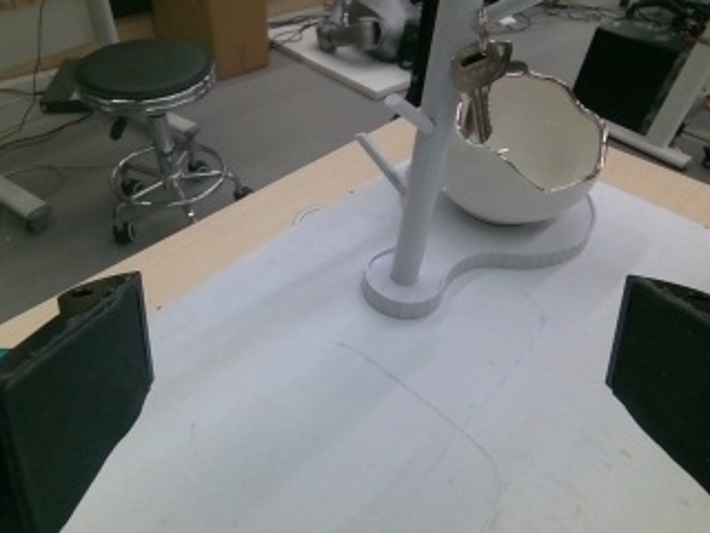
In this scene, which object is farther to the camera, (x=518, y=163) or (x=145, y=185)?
(x=145, y=185)

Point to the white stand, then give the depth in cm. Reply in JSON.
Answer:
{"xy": [427, 156], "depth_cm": 27.5}

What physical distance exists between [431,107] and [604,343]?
0.206 m

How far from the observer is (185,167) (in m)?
1.496

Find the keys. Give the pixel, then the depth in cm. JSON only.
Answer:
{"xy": [478, 81], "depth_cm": 23.6}

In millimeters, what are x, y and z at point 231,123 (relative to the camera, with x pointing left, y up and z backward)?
(472, 547, -1815)

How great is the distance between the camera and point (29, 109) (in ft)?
5.897

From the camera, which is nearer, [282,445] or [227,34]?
[282,445]

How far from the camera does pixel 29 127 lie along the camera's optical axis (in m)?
1.700

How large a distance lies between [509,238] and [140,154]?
1.266m

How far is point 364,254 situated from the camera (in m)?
0.385

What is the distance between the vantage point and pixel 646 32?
183.1 cm

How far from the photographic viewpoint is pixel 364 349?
31.8 centimetres

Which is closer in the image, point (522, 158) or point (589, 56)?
point (522, 158)

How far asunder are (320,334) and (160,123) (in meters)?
1.053

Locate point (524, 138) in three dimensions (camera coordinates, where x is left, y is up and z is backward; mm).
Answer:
(-145, 110, -421)

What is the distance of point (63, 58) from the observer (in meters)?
2.023

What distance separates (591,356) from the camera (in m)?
0.329

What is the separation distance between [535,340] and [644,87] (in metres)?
1.892
